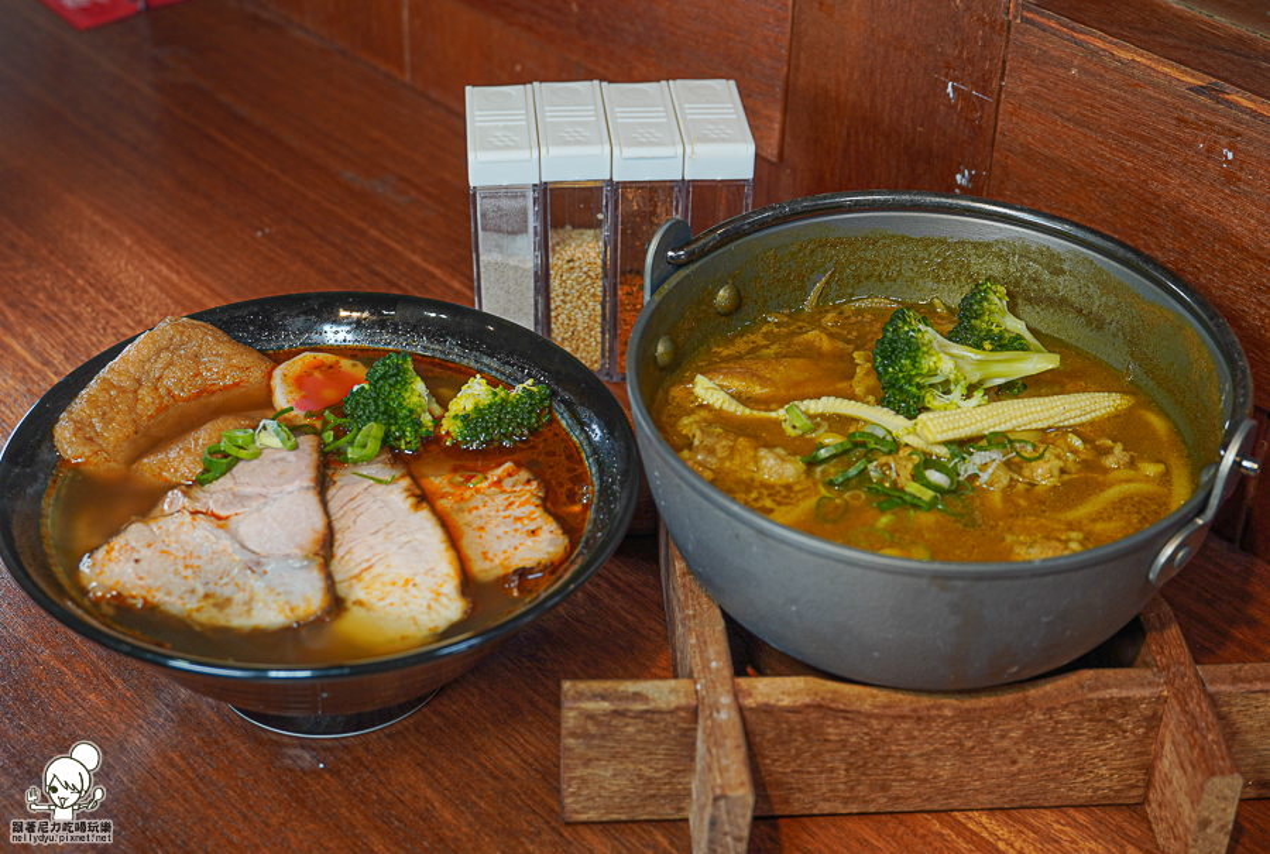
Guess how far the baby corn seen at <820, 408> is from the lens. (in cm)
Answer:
58.8
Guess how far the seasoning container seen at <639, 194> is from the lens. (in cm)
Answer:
70.2
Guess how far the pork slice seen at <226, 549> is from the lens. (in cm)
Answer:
55.7
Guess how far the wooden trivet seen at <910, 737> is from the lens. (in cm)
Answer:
53.7
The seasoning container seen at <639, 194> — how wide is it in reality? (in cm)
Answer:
2.6
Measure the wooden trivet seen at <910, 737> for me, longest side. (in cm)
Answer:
20.4
